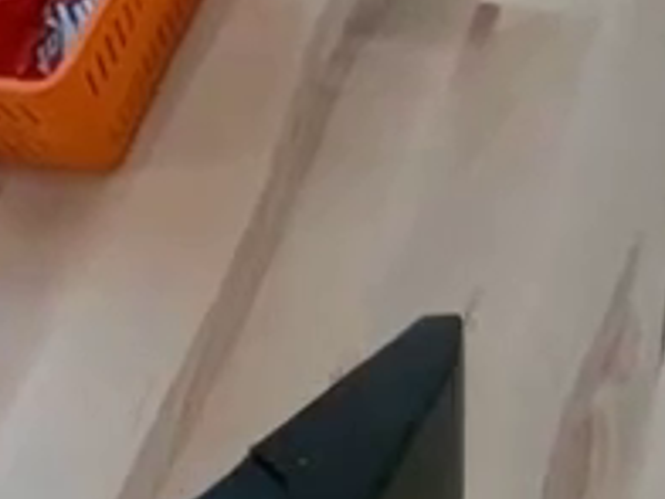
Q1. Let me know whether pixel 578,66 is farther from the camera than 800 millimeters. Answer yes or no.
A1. no

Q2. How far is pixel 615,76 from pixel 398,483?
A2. approximately 296 millimeters

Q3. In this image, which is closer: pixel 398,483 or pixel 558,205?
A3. pixel 398,483

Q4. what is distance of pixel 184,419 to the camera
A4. approximately 316 millimeters

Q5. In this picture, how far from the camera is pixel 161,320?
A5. approximately 336 millimeters

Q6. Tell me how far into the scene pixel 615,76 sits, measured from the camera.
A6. approximately 347 millimeters

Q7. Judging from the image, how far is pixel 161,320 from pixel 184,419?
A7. approximately 34 millimeters

